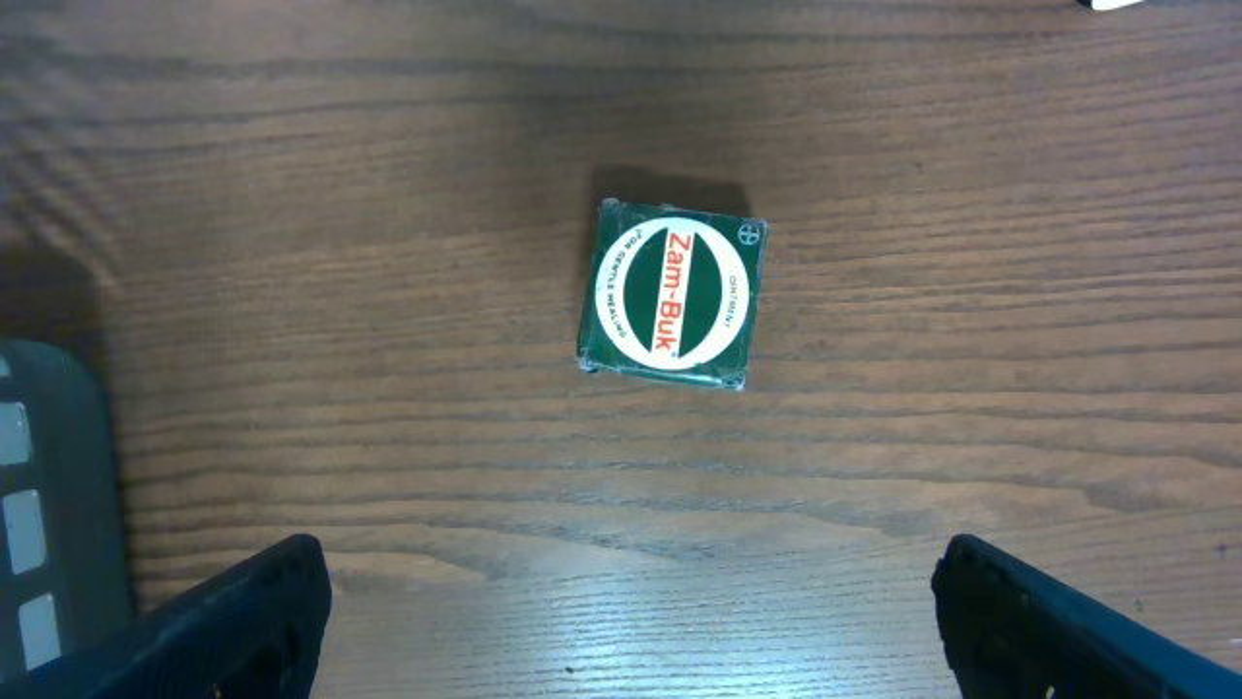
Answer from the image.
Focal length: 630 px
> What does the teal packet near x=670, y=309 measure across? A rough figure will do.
About 6 centimeters across.
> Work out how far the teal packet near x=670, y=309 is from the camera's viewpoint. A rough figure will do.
It's about 23 centimeters away.
